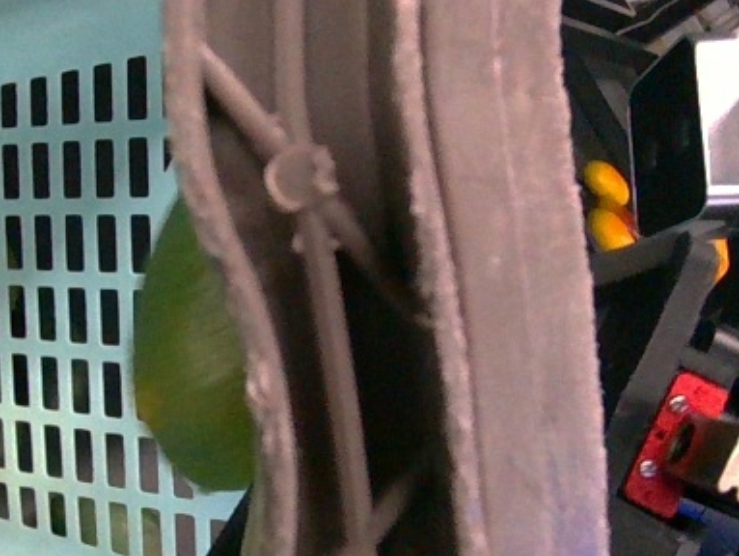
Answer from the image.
Tell me the distance between the surface at 45,358 and the surface at 10,473. Round it. 0.06m
Tell me the distance between the surface at 93,99 and the surface at 116,524. Round it. 0.16m
Tell me the distance between the surface at 16,197 and the surface at 80,389. Round it. 0.08m
Distance of the surface at 80,389 from the lens? Round it. 0.29m
Find the depth of the surface at 22,213. Round it. 0.29m
So how far away from us is the surface at 45,358 in this picture? Round it. 0.30m
Can you tell if the surface at 10,473 is more than 0.7m away from the camera? No
